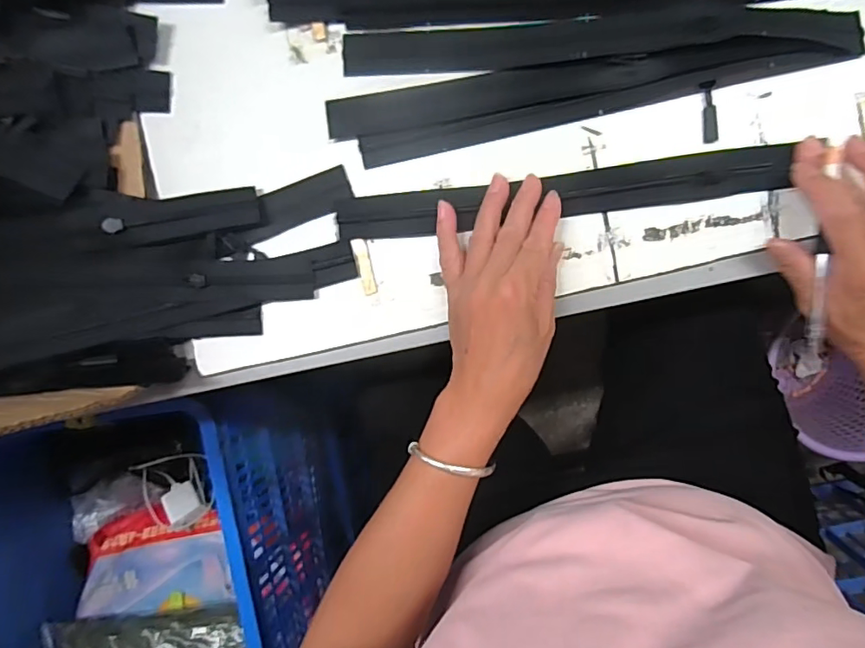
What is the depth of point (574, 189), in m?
0.38
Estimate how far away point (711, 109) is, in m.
0.36
